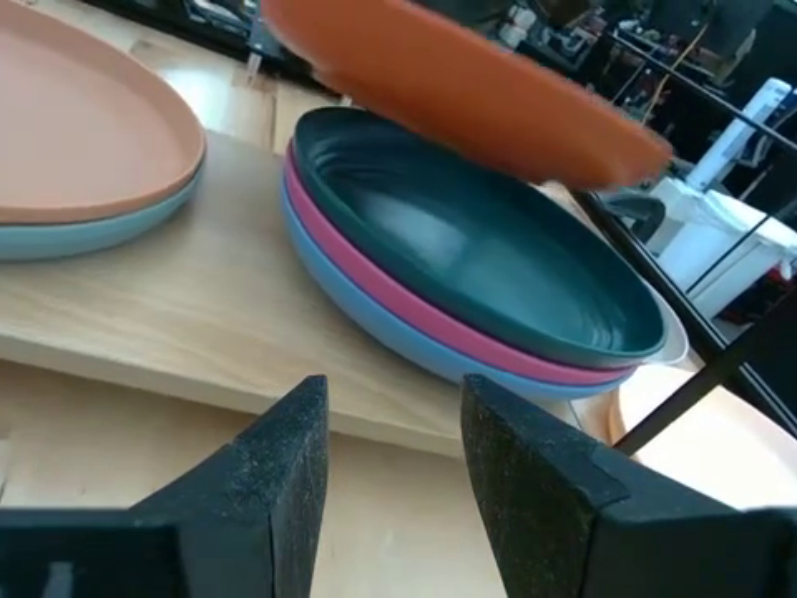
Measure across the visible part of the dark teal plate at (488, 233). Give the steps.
Real size ≈ 17.4 cm
Opposite edges: (296, 153), (664, 337)
Size in pixels = √((664 - 296)² + (337 - 153)²) = 411 px
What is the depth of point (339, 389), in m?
0.206
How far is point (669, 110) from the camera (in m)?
3.468
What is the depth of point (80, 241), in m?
0.192
